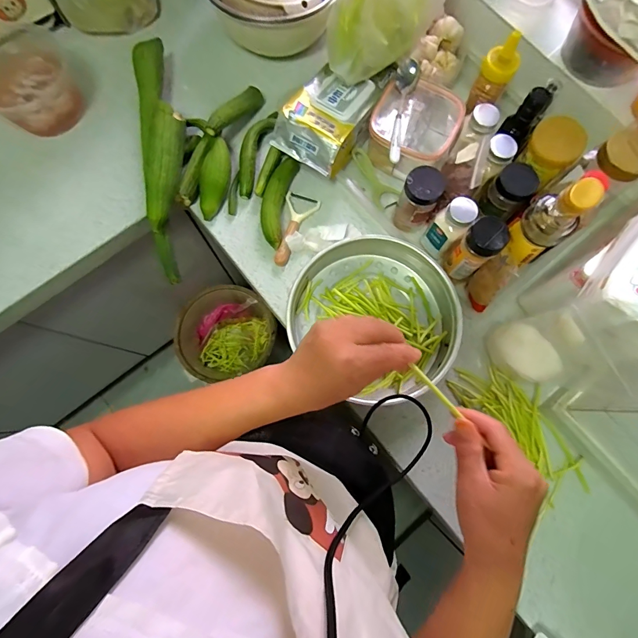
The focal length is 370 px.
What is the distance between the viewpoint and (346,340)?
1.016ft

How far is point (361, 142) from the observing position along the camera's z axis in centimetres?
67.1

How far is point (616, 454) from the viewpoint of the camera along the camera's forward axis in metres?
0.561

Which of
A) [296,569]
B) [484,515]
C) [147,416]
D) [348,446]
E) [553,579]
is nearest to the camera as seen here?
[296,569]

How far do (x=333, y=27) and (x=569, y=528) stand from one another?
820mm

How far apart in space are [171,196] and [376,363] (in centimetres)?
46.9

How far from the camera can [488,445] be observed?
31.1 cm

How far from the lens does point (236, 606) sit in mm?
207

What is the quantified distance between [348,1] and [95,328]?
0.796 meters

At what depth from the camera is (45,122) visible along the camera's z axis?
0.646 metres

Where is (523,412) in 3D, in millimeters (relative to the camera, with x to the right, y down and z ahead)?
(312, 142, 566)

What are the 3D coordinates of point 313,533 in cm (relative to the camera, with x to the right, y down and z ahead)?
(-0.4, 17.3, 30.0)

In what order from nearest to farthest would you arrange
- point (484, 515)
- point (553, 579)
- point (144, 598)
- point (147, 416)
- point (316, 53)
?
point (144, 598), point (484, 515), point (147, 416), point (553, 579), point (316, 53)

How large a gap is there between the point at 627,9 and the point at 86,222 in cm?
85.4

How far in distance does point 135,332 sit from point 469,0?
100.2 centimetres

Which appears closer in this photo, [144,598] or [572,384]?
[144,598]

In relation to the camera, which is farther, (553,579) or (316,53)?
(316,53)

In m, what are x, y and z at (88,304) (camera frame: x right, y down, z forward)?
(-0.471, -0.029, 0.760)

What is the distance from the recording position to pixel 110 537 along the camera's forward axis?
20.1 cm

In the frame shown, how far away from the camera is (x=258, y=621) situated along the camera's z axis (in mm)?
208

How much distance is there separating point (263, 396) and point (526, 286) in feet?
1.682

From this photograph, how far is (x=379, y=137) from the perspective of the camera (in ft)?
1.983

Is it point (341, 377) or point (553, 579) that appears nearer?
point (341, 377)
